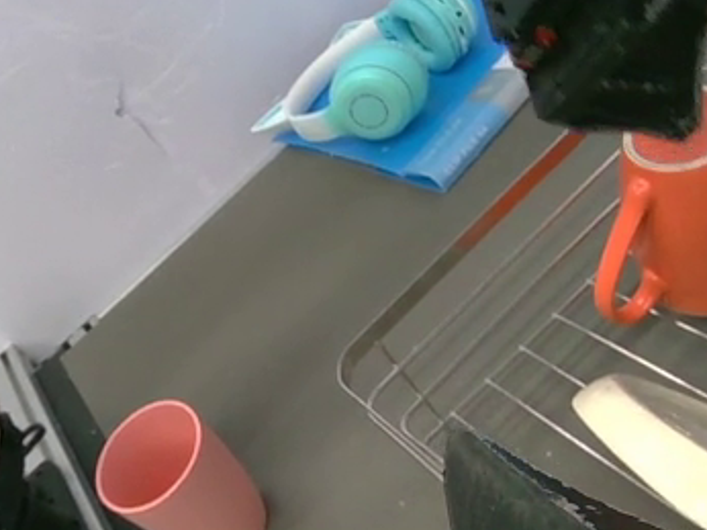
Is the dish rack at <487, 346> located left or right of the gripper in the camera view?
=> right
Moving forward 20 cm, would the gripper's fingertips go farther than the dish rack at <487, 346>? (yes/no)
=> no
